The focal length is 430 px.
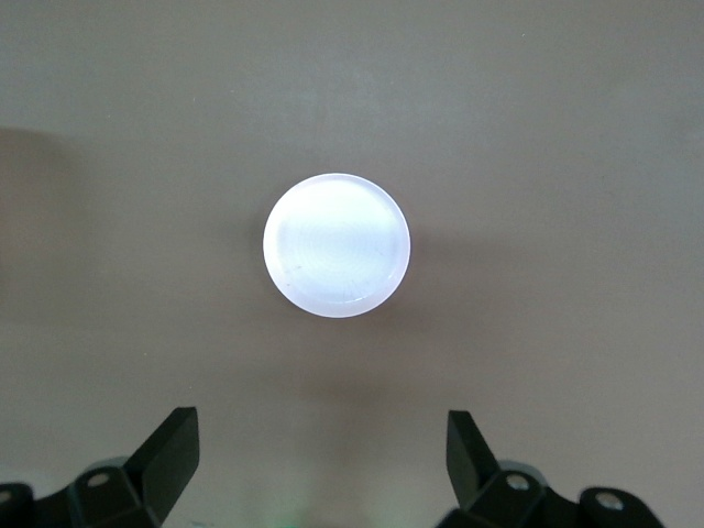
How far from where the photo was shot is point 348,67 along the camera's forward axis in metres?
0.505

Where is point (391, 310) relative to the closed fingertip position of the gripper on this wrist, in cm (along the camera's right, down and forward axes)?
(6.0, 0.1, 41.1)

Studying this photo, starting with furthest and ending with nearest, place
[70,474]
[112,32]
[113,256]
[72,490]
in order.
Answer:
1. [70,474]
2. [113,256]
3. [112,32]
4. [72,490]

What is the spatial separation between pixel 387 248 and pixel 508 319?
0.193 metres

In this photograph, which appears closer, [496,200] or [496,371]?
[496,200]

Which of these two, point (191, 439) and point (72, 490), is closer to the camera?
point (72, 490)

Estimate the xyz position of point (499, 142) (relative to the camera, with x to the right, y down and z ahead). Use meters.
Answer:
(0.178, -0.152, 0.521)

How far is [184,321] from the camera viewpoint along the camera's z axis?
1.917ft

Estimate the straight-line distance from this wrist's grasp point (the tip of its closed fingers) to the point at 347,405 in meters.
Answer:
0.468

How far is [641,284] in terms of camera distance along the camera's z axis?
56.0 centimetres

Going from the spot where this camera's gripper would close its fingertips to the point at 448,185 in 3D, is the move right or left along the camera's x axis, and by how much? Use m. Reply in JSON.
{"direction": "right", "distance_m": 0.128}

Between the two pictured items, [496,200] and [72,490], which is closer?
[72,490]

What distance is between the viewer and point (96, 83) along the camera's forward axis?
1.682 feet

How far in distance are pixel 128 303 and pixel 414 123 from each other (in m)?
0.448

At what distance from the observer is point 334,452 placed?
0.629 m

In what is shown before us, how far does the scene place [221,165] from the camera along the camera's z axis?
0.534 metres

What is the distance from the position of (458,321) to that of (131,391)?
476 mm

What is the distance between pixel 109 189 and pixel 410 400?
1.622ft

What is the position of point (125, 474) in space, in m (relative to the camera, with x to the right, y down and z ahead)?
(-0.059, 0.054, 0.110)

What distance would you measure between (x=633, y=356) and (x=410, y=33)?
0.519 metres

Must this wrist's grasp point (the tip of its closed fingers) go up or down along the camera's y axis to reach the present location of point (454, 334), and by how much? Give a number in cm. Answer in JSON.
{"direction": "down", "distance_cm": 3.5}

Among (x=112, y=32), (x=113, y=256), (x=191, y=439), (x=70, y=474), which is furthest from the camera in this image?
(x=70, y=474)

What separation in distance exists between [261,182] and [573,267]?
0.420m

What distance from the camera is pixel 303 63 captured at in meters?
0.504

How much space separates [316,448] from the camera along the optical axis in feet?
2.060

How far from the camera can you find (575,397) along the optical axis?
600mm

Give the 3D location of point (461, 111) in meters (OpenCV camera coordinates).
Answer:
(0.129, -0.187, 0.514)
